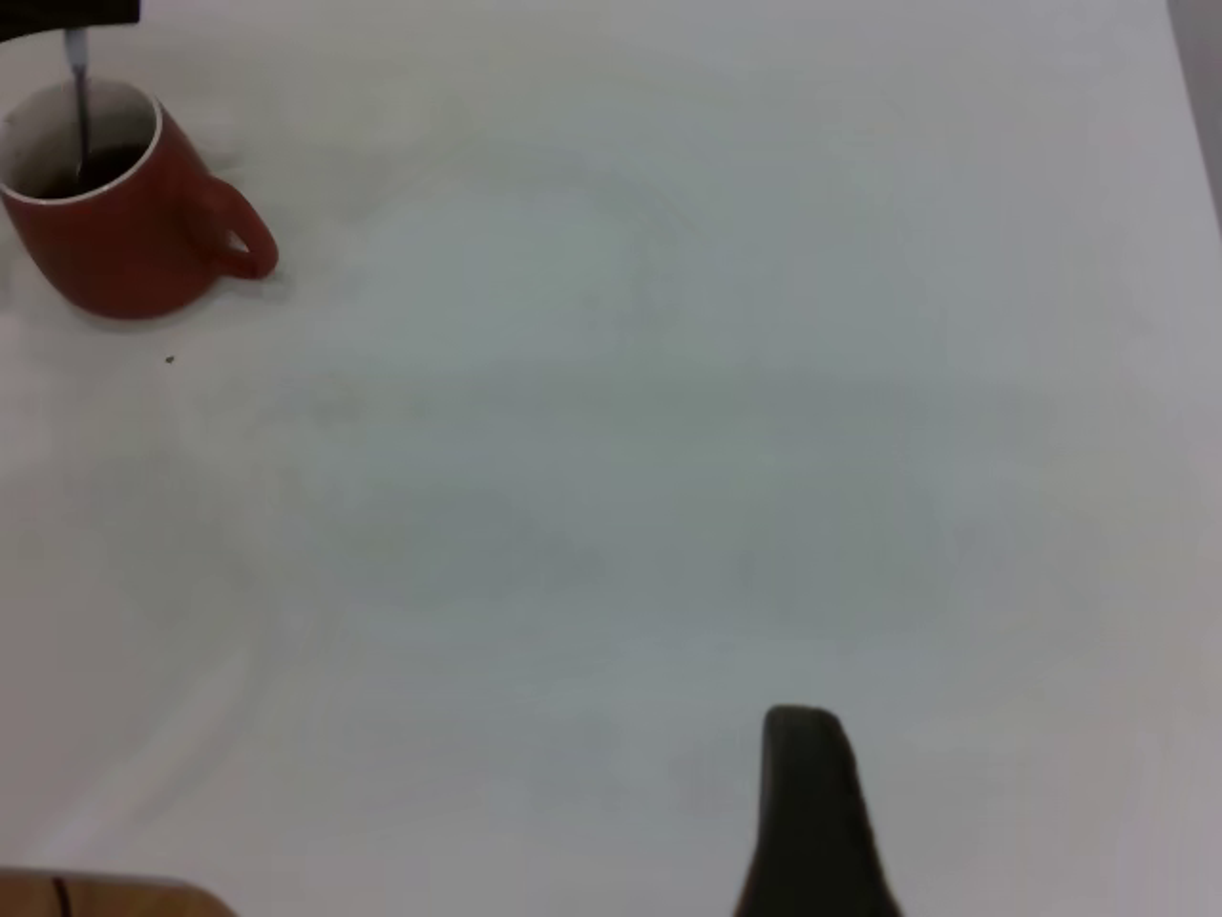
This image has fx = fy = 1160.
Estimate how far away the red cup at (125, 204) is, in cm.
57.7
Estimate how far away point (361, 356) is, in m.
0.574
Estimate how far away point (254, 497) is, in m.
0.538
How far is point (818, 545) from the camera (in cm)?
51.8
